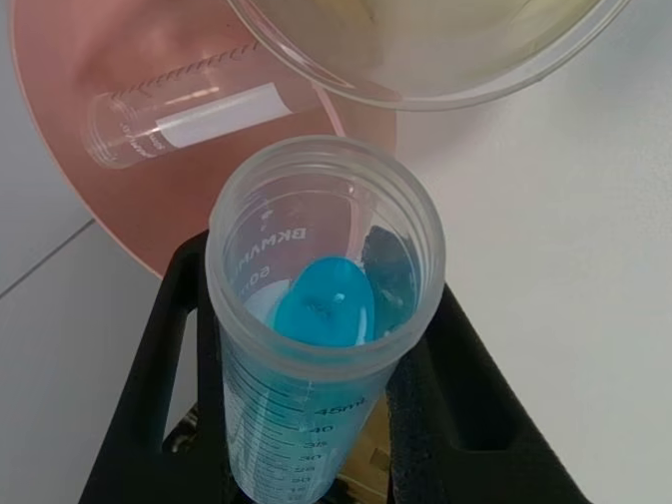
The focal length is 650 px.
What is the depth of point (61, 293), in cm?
44.0
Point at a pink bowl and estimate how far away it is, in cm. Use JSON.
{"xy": [124, 14], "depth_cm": 24.4}
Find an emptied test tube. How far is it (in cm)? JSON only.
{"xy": [235, 89], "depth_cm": 22.1}
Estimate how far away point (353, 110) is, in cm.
17.0
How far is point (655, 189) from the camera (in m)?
0.205
